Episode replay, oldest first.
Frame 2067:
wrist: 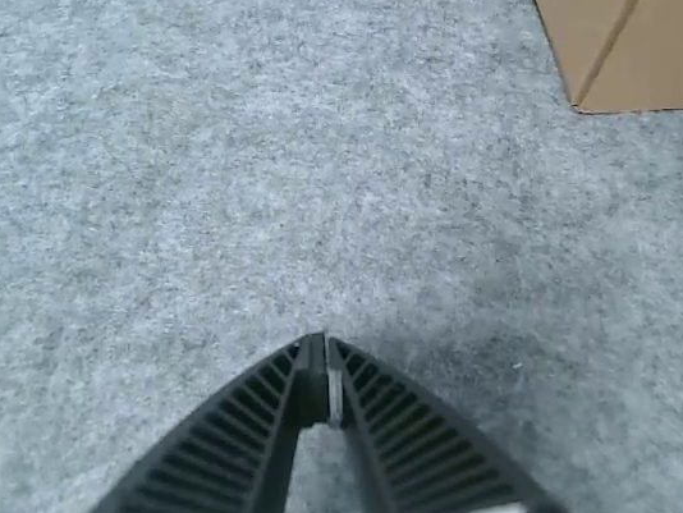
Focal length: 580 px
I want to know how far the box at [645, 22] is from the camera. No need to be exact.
19 cm

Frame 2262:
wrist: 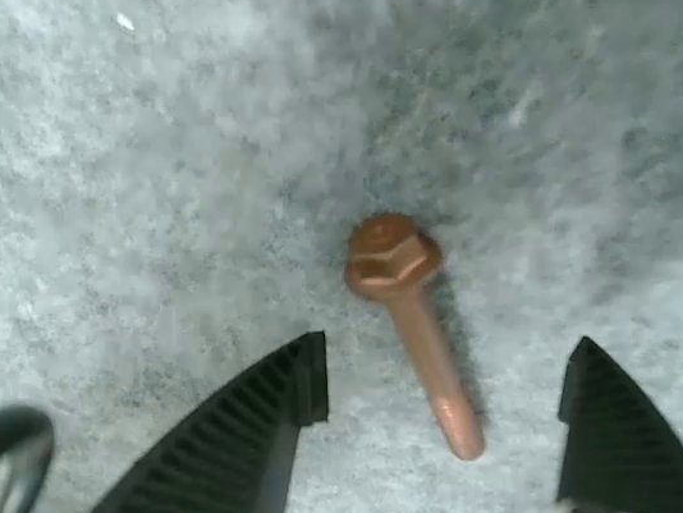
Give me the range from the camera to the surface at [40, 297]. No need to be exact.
15 cm

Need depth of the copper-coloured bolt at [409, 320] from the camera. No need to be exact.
13 cm

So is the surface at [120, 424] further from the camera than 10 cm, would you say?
yep

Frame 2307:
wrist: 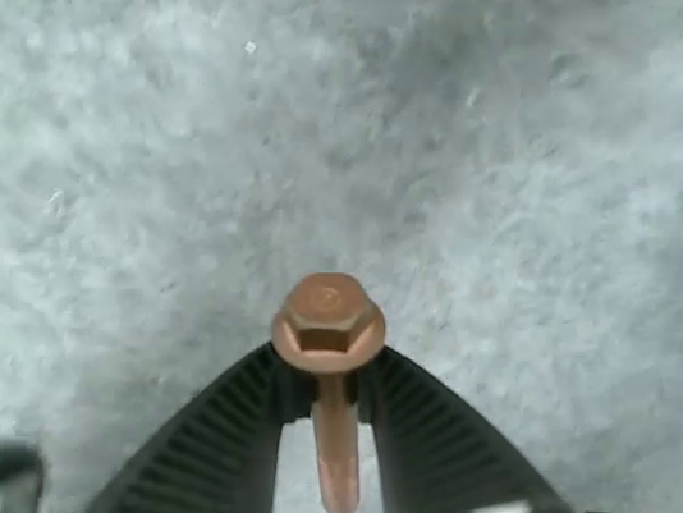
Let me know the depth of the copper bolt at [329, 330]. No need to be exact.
11 cm

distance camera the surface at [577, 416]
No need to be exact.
25 cm

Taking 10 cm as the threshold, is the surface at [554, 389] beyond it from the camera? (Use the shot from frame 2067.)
yep

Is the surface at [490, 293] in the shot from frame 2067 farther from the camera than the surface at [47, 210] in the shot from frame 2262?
yep

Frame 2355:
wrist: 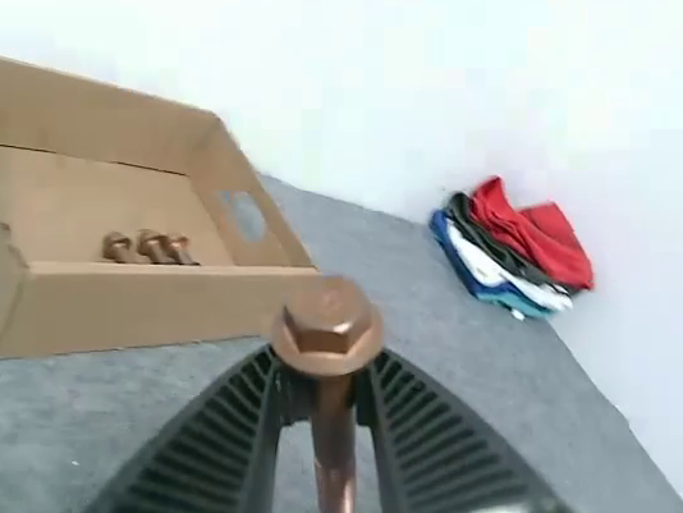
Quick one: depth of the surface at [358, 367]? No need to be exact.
11 cm

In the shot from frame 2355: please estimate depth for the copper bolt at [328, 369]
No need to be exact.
11 cm

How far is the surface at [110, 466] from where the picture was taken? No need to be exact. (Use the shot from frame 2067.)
16 cm

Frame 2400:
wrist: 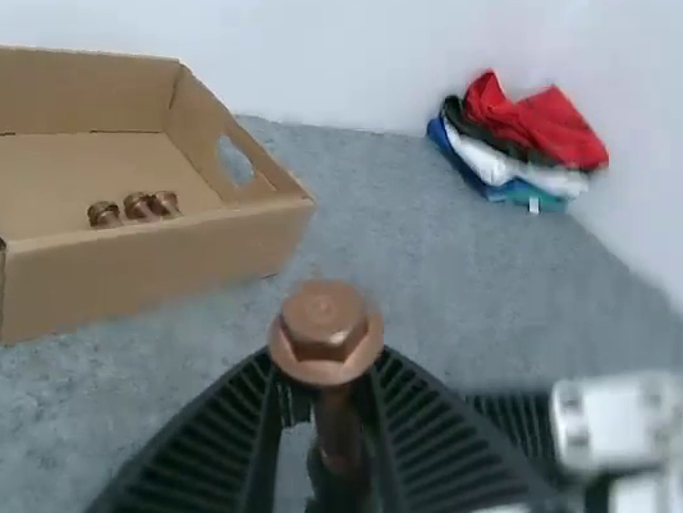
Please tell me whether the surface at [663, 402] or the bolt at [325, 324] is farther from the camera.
the surface at [663, 402]

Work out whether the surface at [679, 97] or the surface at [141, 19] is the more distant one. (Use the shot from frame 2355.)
the surface at [679, 97]

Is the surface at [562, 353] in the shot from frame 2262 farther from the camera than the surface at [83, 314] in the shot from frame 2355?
nope

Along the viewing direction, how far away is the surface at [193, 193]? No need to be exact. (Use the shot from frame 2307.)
21 cm

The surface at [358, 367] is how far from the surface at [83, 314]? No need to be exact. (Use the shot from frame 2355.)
24 cm

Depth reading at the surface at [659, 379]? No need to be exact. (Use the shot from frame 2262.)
14 cm

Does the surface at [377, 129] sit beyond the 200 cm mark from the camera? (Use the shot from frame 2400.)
nope

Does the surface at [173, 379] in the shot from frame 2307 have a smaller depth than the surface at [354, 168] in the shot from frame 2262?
nope

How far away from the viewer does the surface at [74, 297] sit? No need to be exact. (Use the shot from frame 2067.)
19 cm

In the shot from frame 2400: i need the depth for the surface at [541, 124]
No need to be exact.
69 cm

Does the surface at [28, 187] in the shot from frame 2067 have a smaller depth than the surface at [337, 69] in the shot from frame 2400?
yep

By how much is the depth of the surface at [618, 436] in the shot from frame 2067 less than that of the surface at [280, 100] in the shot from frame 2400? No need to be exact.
43 cm

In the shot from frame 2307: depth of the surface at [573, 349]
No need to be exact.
24 cm

